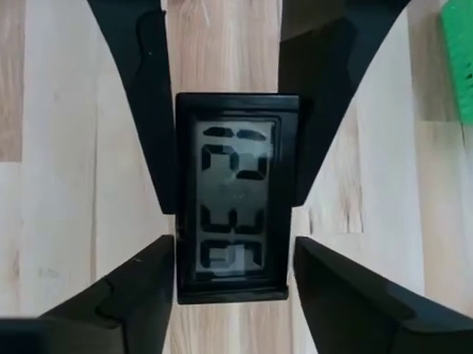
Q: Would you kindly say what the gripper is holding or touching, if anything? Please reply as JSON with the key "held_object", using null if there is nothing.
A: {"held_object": "small black device with a digital display"}
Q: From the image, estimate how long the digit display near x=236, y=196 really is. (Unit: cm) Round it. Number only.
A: 6
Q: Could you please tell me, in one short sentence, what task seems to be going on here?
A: The gripper seems to be picking up or moving a small black digital device over a wooden surface.
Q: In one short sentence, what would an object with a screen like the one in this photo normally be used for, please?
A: It is normally used to show a numeric reading, such as a time or a temperature.
